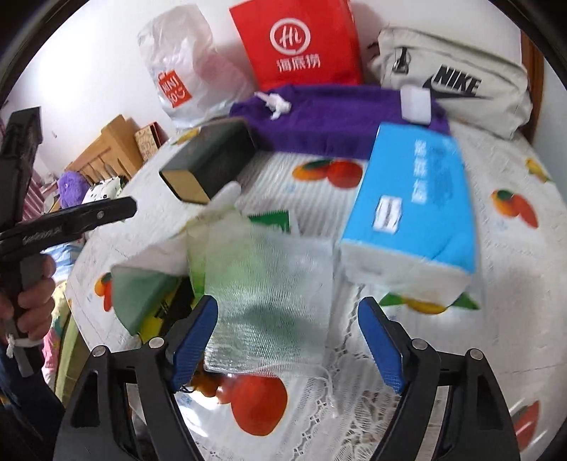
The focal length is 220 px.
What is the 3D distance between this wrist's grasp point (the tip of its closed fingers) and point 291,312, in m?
0.01

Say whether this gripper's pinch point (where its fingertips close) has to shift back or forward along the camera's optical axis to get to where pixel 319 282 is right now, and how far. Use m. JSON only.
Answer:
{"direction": "forward", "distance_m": 0.021}

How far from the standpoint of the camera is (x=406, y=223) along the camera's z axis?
0.12 metres

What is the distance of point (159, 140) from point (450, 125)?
39.24 inches

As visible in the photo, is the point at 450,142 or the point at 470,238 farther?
the point at 450,142

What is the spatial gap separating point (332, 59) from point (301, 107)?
0.12 m

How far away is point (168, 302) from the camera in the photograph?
16.8cm

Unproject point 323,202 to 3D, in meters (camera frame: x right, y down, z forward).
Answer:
(0.036, -0.040, 0.222)

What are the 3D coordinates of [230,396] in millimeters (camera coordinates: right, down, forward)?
(-44, 118, 131)

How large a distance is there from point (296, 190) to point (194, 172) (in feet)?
0.39

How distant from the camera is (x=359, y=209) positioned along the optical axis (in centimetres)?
13.5

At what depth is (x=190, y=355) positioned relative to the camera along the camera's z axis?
0.237ft

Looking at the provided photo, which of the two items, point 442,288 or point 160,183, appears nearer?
point 442,288

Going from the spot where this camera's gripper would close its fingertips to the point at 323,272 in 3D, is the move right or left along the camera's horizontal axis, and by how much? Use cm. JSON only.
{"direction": "right", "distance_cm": 2.4}

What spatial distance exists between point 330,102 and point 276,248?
365 mm

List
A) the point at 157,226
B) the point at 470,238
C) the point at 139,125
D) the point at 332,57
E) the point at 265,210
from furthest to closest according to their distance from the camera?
the point at 139,125, the point at 332,57, the point at 157,226, the point at 265,210, the point at 470,238

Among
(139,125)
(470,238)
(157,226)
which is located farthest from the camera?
(139,125)

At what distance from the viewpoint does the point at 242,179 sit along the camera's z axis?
280mm

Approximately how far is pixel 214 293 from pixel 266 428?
0.350ft

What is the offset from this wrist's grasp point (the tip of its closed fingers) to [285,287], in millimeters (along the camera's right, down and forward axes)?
(-3, -6, 14)

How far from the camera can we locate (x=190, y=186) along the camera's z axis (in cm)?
24.2

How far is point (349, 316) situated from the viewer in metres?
0.15

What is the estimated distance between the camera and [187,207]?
279 millimetres

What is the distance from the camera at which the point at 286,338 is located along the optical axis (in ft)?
0.44

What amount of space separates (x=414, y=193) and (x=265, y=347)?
14.2 centimetres

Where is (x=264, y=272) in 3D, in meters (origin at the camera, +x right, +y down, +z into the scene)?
(-0.015, 0.021, 0.143)

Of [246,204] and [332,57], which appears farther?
[332,57]
